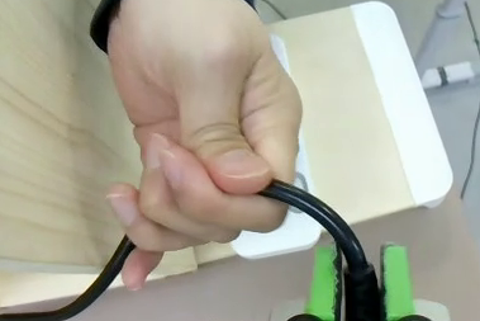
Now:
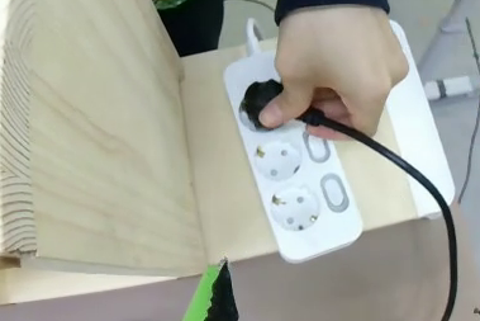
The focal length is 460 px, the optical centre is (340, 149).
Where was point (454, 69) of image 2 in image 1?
[454, 55]
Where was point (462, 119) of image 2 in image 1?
[465, 107]
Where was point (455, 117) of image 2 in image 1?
[457, 104]
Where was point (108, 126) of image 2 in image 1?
[73, 118]
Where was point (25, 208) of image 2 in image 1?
out of view
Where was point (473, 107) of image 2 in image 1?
[475, 93]
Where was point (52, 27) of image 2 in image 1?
[4, 16]
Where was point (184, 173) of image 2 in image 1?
hidden
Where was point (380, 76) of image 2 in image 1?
moved
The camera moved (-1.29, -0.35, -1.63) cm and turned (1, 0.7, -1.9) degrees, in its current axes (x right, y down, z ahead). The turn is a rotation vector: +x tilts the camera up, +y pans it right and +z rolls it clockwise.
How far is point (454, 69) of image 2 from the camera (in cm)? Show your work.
Same point in image 1: (454, 55)
Lens distortion: small
With the camera's turn undone = (454, 55) rotated by (-1, -0.7, 1.9) degrees = (451, 67)
Shift in x = 451 - 454 = -3 px, too small to triangulate
Depth by eye ~ 152.1 cm
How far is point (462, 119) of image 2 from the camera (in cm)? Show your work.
Same point in image 1: (465, 107)
Lens distortion: small
With the camera's turn undone = (465, 107) rotated by (-1, -0.7, 1.9) degrees = (460, 119)
Shift in x = 460 - 462 = -2 px, too small to triangulate
Depth by eye ~ 146.5 cm
